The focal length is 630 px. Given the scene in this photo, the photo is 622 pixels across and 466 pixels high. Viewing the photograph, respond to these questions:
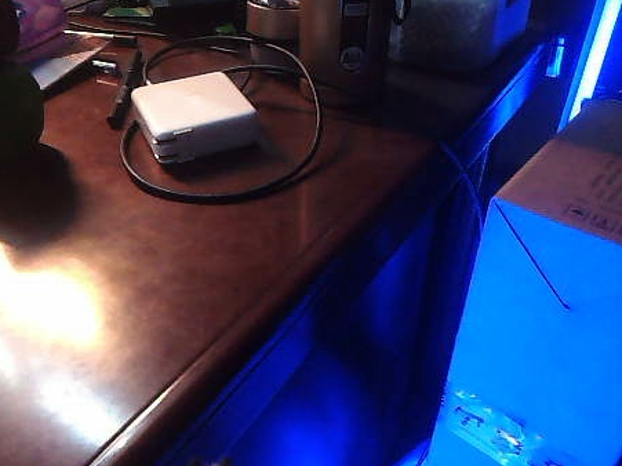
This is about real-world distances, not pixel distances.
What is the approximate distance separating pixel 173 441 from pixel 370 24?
1.137 feet

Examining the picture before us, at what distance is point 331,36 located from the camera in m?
0.49

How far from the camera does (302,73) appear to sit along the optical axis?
52.9 cm

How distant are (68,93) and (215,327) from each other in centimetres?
32.7

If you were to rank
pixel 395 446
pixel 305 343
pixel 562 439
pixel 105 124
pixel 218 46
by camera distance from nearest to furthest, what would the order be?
pixel 305 343 < pixel 562 439 < pixel 105 124 < pixel 218 46 < pixel 395 446

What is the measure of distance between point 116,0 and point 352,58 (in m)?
0.35

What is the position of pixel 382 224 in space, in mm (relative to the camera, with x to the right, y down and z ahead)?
(47, -6, 412)

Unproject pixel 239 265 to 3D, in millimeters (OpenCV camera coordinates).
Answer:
(-41, 19, 360)

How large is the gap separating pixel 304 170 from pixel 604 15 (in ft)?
1.34

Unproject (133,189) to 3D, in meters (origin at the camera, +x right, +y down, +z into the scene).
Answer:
(-0.122, -0.030, 0.423)

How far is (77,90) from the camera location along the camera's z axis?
548mm

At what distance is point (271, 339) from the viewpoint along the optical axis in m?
0.33

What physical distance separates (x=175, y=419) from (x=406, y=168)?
0.25 metres

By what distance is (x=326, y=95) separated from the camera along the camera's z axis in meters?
0.52

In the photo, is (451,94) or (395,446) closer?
(451,94)

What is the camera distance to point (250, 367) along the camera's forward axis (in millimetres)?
318

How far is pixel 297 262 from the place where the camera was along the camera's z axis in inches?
14.33

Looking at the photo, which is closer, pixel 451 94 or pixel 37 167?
pixel 37 167

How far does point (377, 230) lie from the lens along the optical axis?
0.41 m

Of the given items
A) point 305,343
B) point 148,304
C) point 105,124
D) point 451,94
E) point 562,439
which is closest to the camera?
point 148,304

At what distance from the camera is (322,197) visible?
0.42 meters

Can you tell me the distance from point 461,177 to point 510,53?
0.619ft

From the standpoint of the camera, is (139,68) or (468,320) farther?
(139,68)
